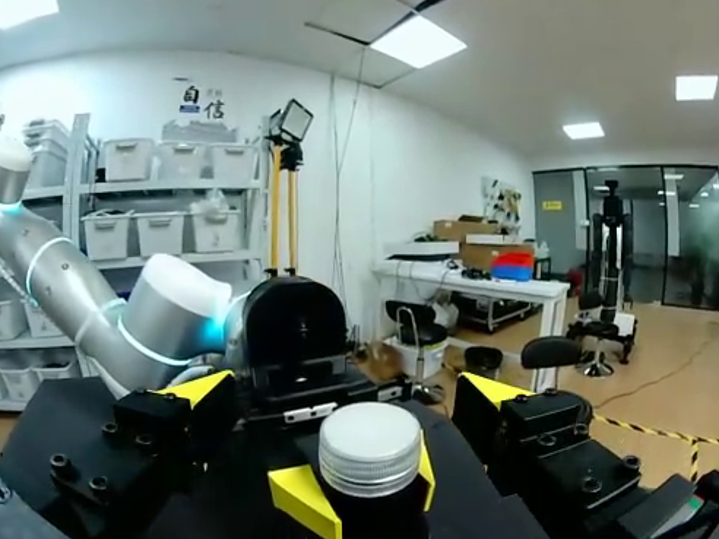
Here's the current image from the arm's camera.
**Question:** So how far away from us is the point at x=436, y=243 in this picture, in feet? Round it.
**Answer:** 7 ft

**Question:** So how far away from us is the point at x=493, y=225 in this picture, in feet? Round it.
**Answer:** 10 ft

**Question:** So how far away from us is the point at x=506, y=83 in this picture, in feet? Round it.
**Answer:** 8 ft

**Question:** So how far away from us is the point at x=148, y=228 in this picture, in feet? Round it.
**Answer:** 4 ft

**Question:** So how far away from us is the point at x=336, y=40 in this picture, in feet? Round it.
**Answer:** 6 ft

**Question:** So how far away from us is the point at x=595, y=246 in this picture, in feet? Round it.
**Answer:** 7 ft

